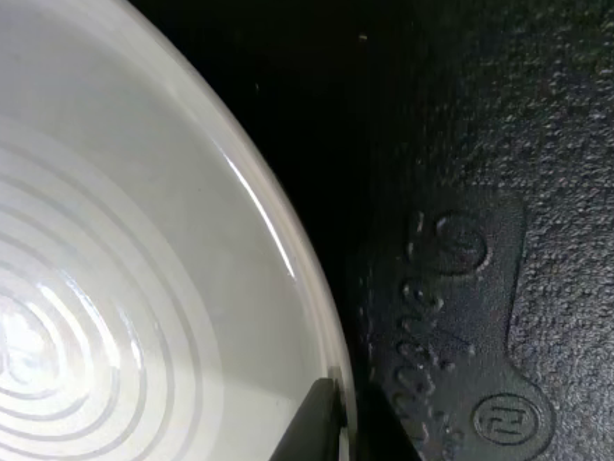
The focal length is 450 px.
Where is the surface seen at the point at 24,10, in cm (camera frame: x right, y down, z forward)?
(-5.3, -4.1, 8.9)

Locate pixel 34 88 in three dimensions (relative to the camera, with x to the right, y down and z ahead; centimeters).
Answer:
(-5.4, -2.8, 9.4)

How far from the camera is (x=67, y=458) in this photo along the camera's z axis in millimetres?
132

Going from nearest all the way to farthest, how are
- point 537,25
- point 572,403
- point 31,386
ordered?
point 537,25 → point 572,403 → point 31,386

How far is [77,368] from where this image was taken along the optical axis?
118 millimetres

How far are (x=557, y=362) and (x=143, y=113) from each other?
9.4 cm

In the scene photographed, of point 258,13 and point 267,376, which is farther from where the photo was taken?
point 267,376

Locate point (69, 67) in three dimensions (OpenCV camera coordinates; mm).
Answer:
(-46, -31, 91)

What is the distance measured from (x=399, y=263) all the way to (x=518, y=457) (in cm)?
5.3

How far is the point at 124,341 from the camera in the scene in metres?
0.111

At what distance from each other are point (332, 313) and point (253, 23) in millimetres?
57

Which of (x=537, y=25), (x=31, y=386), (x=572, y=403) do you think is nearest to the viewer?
(x=537, y=25)

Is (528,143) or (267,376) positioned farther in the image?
(267,376)

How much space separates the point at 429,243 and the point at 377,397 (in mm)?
30

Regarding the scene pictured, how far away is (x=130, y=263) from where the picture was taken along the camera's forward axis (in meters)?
0.103

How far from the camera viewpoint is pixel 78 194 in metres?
0.100

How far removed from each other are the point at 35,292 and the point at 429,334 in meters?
0.093

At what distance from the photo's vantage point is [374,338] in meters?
0.094

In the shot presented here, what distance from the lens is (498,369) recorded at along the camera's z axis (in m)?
0.089

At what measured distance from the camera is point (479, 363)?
0.090 meters

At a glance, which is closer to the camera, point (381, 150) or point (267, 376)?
point (381, 150)

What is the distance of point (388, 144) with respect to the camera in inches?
3.14

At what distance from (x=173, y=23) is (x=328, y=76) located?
0.097 ft
